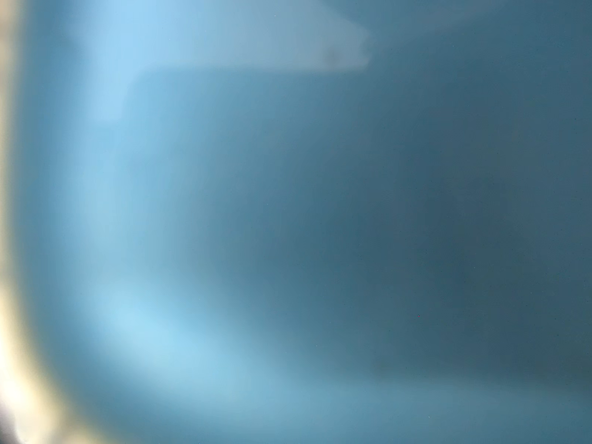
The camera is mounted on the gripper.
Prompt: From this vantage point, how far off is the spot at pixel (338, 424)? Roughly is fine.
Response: Roughly 5 centimetres.

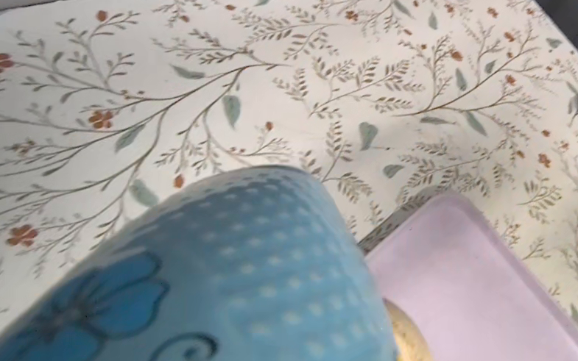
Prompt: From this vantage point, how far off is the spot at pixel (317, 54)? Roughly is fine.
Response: Roughly 48 centimetres.

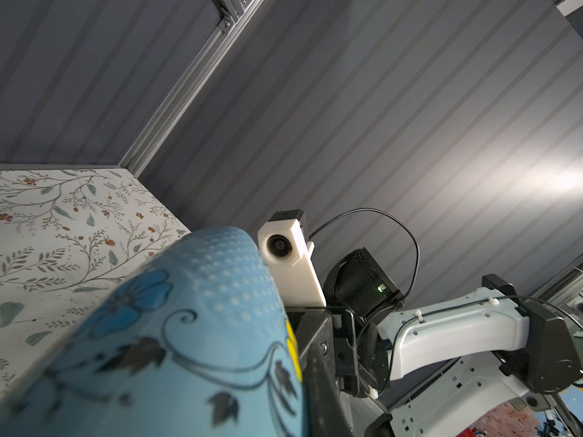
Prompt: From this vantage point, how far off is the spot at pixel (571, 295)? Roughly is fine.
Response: Roughly 62 centimetres.

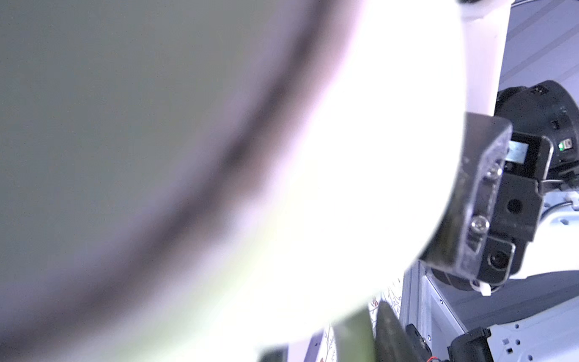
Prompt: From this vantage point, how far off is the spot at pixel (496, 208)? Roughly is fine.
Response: Roughly 12 centimetres.

